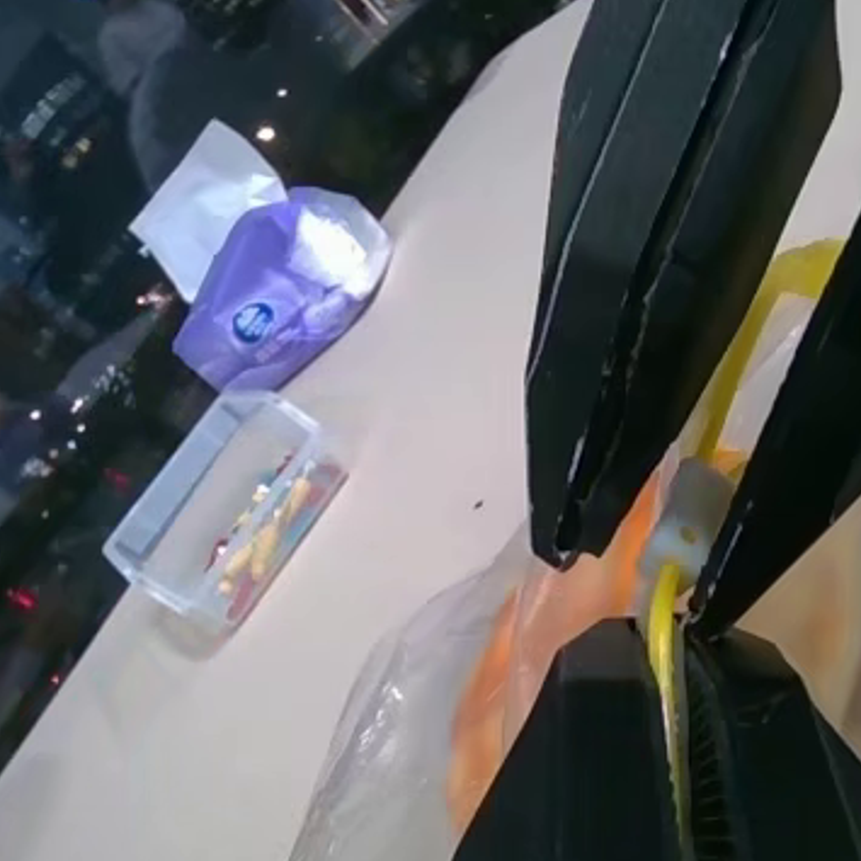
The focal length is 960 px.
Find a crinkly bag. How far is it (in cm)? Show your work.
Pixel: (297, 272)
Edges: (218, 386), (346, 194)
Size in pixels = √((346 − 218)² + (386 − 194)²) = 231 px
True size ≈ 13.8 cm
Depth = focal length × true size ÷ size in pixels = 960 × 13.8 ÷ 231 = 57.4 cm
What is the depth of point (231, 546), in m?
0.42
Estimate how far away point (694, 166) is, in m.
0.08
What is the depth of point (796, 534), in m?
0.08
